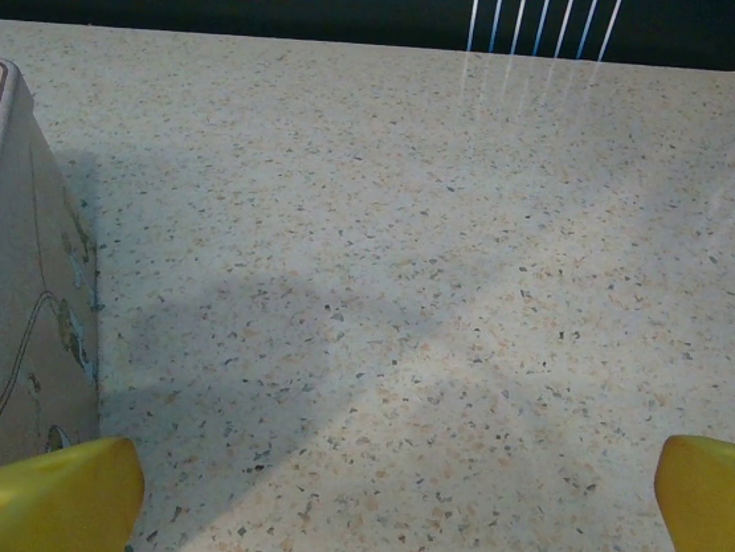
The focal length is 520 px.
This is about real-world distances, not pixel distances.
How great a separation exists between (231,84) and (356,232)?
17.5 cm

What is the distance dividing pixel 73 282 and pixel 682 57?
18.52 inches

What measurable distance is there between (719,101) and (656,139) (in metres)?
0.09

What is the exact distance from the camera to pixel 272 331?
0.21 m

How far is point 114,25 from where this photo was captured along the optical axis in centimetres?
44.6

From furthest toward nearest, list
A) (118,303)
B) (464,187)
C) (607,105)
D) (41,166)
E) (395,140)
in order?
(607,105)
(395,140)
(464,187)
(118,303)
(41,166)

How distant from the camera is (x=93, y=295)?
221 millimetres

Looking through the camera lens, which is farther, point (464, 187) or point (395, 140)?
point (395, 140)

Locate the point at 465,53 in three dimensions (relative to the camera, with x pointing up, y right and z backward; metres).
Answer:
(0.176, 0.078, -0.405)

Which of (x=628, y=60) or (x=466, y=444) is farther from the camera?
(x=628, y=60)

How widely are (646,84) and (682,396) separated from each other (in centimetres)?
28.1

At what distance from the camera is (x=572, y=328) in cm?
21.8

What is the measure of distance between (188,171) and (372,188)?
0.10 meters

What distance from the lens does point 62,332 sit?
169 mm

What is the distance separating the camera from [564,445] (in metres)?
0.18

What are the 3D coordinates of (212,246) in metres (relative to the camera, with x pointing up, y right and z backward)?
(0.014, -0.073, -0.248)

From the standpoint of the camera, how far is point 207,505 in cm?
16.6

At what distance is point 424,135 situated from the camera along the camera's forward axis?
0.32 m

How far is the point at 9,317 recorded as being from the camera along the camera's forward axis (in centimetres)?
13.0

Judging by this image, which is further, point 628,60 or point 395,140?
point 628,60

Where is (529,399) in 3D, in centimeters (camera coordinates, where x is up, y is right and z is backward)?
(-4.7, 6.1, -19.4)

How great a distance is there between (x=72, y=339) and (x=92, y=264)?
6.5 centimetres

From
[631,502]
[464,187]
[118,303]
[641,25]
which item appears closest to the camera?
[631,502]
